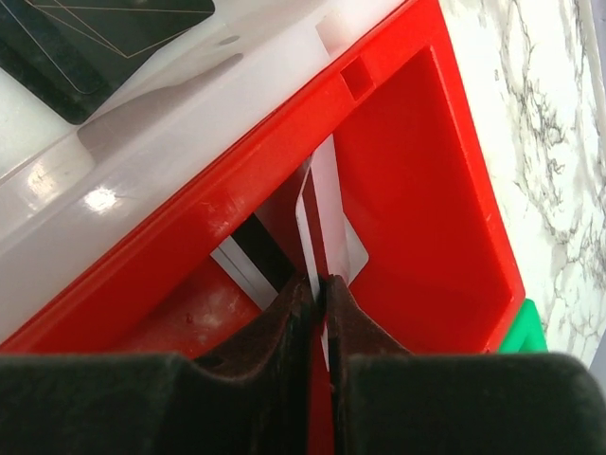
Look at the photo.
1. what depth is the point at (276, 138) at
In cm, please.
Roughly 7.7 cm
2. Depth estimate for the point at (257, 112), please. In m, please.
Roughly 0.076 m
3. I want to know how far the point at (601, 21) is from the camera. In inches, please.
Roughly 13.4 in
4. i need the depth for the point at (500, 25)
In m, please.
Roughly 0.252 m
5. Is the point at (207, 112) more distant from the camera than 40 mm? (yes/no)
Yes
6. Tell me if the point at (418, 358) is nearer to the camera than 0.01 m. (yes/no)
No
